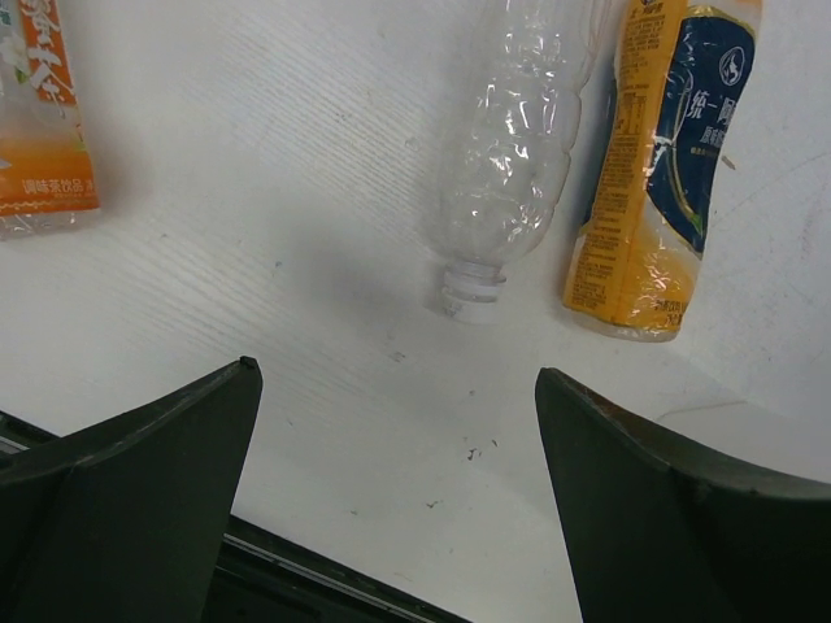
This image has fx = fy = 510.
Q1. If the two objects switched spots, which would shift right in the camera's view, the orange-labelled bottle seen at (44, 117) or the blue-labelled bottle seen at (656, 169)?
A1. the orange-labelled bottle

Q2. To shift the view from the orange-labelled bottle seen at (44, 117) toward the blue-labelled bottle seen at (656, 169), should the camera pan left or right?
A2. right

